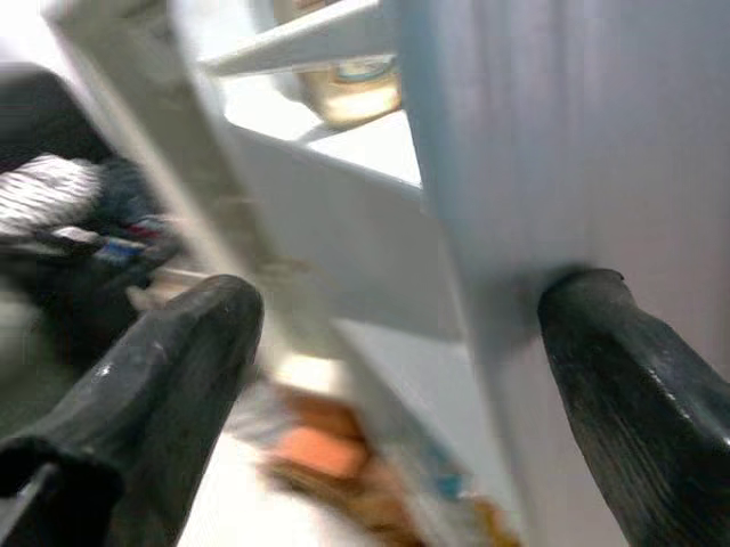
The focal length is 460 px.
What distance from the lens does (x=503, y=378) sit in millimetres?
106

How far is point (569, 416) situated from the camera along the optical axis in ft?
0.286

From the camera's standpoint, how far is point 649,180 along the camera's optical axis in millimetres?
96

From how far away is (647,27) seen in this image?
81mm

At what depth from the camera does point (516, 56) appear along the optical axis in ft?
0.248

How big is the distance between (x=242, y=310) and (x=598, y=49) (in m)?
0.080

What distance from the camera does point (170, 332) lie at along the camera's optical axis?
7.0 cm

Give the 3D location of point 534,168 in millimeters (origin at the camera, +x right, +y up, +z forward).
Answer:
(31, 18, 85)

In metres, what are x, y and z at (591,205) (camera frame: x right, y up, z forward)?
(0.045, 0.012, 0.092)

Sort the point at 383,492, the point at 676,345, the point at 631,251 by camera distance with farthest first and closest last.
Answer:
the point at 383,492, the point at 631,251, the point at 676,345

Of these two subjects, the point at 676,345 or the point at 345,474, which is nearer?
the point at 676,345

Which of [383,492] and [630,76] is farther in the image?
[383,492]

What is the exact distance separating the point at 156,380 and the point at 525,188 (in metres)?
0.070

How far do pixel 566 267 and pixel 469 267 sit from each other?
0.80 inches

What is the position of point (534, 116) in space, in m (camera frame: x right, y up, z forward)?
(0.030, 0.026, 0.081)

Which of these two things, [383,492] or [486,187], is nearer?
[486,187]

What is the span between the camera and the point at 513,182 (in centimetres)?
8.6

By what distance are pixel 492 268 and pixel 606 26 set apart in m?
0.046

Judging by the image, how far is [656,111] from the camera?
0.089 metres

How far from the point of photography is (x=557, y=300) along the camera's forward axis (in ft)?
0.287

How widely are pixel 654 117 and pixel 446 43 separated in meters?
0.046

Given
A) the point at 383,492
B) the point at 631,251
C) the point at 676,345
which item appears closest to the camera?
the point at 676,345

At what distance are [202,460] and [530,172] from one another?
7.6 centimetres
